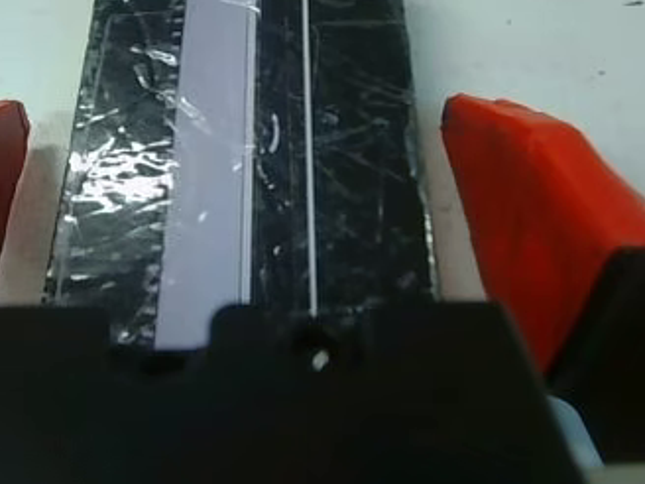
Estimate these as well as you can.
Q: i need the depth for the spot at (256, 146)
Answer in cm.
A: roughly 10.1 cm
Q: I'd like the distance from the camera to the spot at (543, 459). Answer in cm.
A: roughly 5.2 cm
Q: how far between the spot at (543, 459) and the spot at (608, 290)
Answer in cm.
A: roughly 3.8 cm
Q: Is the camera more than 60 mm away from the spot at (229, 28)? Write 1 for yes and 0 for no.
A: 1
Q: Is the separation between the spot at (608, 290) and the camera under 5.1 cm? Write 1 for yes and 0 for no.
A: 0
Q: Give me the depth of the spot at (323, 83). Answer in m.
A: roughly 0.107 m
